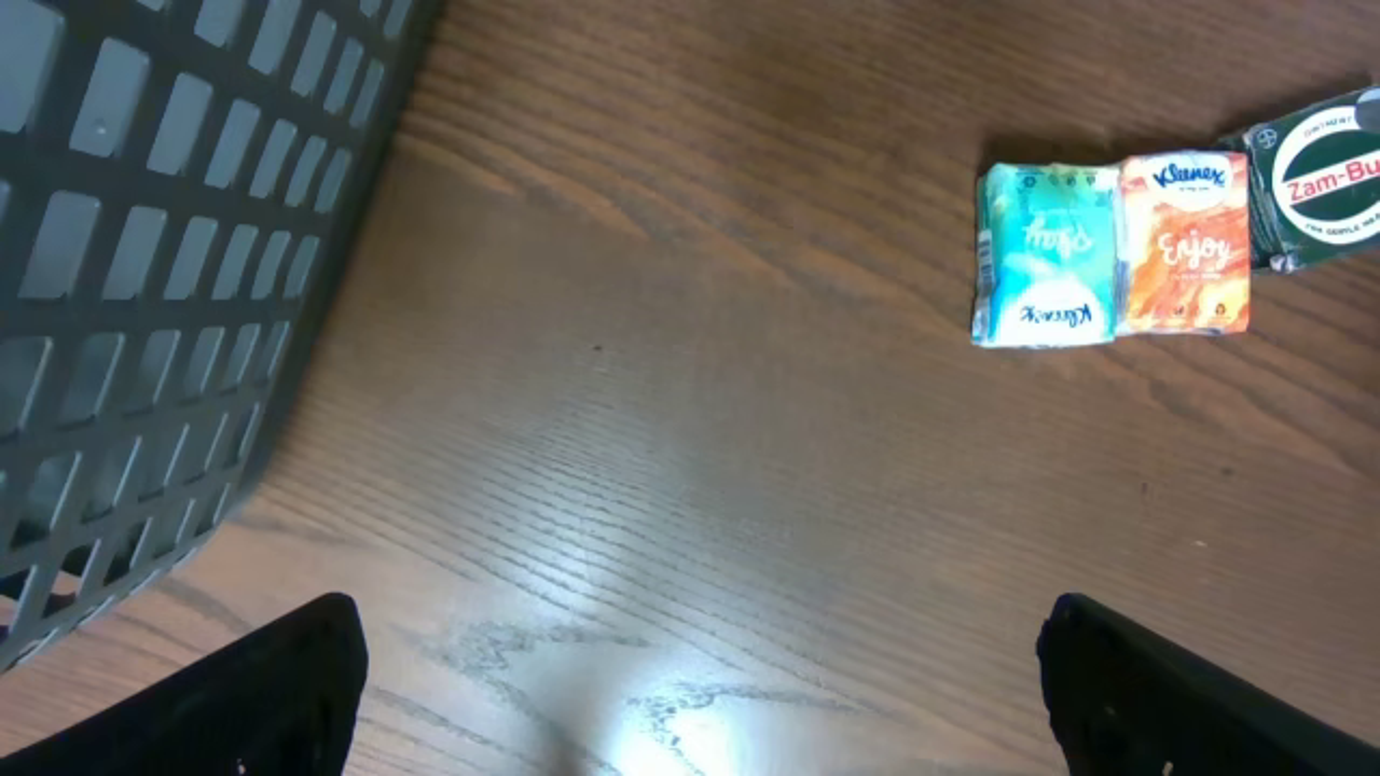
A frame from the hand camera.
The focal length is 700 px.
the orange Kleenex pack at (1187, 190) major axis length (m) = 0.073
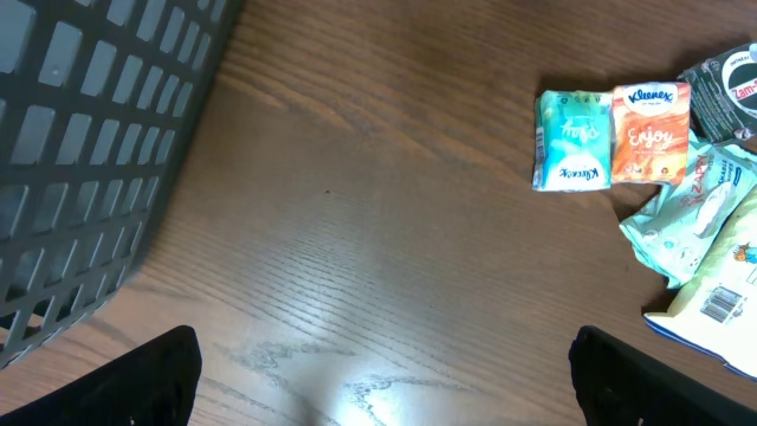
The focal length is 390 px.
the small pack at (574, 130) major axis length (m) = 0.073
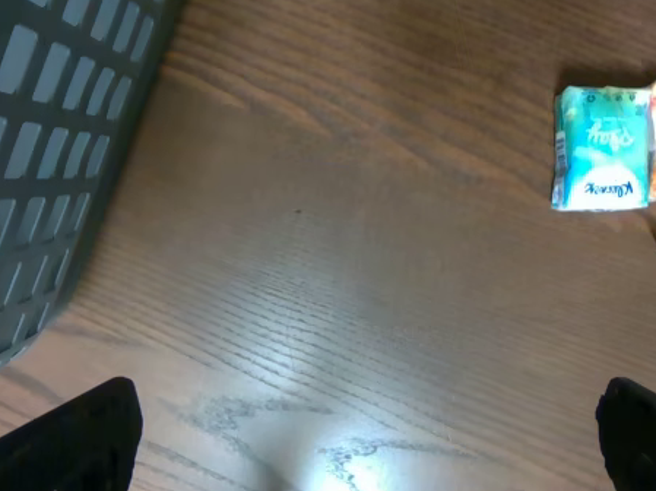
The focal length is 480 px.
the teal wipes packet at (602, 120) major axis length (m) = 0.073
